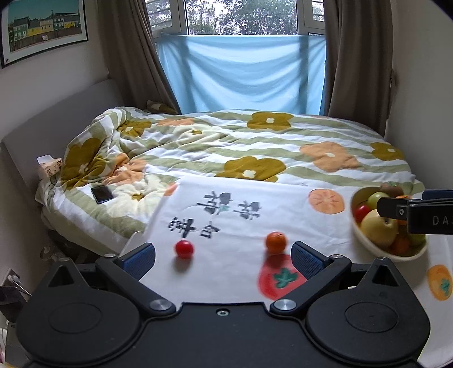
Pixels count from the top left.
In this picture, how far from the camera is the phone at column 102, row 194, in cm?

About 80.7 centimeters.

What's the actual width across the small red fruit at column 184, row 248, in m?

About 0.032 meters.

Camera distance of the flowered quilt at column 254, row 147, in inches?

About 38.6 inches.

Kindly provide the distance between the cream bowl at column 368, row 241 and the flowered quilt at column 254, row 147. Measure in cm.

About 76.7 centimeters.

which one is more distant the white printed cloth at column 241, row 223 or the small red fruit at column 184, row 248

The white printed cloth.

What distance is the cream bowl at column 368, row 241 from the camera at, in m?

About 0.280 meters.

